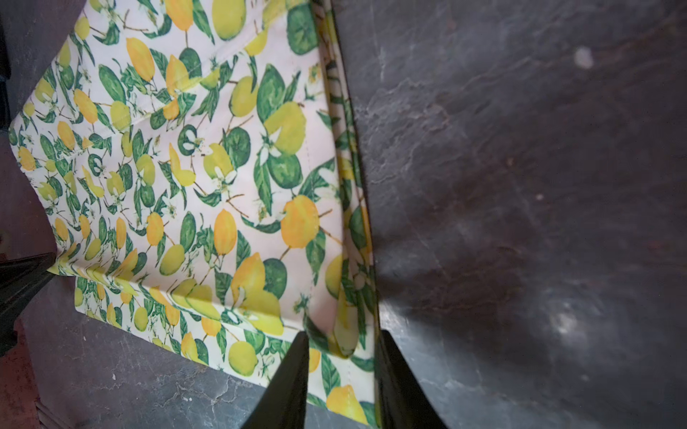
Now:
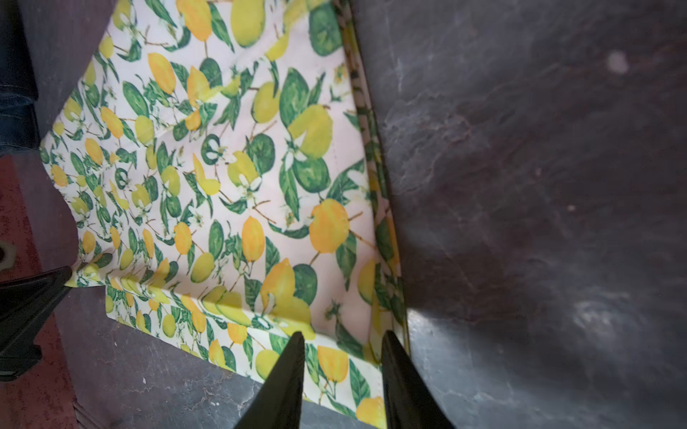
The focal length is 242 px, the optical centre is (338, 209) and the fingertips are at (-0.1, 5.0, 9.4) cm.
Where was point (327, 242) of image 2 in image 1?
[298, 238]
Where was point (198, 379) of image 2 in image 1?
[171, 374]
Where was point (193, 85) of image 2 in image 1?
[172, 74]
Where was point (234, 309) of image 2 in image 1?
[204, 303]
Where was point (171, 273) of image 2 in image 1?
[139, 265]
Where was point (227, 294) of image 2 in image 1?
[197, 287]
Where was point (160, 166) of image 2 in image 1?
[135, 154]
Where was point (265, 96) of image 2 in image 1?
[243, 90]
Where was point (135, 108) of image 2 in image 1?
[112, 93]
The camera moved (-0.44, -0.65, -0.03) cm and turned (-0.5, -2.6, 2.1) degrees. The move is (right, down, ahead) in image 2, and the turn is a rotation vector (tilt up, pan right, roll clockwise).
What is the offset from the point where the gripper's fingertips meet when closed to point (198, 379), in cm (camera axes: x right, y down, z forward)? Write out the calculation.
Same point in image 1: (171, 374)
Lens distortion: small
Corrected for the turn = (171, 374) rotated by (0.5, 2.6, -2.1) degrees = (193, 372)
Parallax in y = 372 − 379 = -7 px, too small to triangulate
Estimated depth ≈ 22.2 cm
Right of the camera ≈ -12.9 cm
Down from the camera ≈ 14.7 cm
From the fingertips = (right, down, depth) − fingertips = (-12.9, 14.7, 22.2) − (-0.1, 5.0, 9.4) = (-12.8, 9.7, 12.8) cm
Would closing now pinch that exact spot? no
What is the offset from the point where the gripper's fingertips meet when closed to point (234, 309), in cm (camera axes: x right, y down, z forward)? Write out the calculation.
Same point in image 1: (204, 303)
Lens distortion: small, but non-square pixels can throw off triangulation
Estimated depth ≈ 14.0 cm
Right of the camera ≈ -6.0 cm
Down from the camera ≈ 5.5 cm
From the fingertips = (right, down, depth) − fingertips = (-6.0, 5.5, 14.0) − (-0.1, 5.0, 9.4) = (-5.9, 0.5, 4.6) cm
Would closing now pinch that exact spot? no
